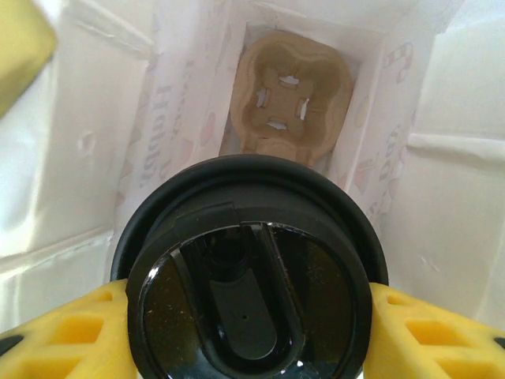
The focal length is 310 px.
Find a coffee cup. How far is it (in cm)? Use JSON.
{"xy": [248, 288], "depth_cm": 8.2}
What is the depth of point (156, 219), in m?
0.10
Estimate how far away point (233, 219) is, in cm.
7.8
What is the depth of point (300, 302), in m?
0.08
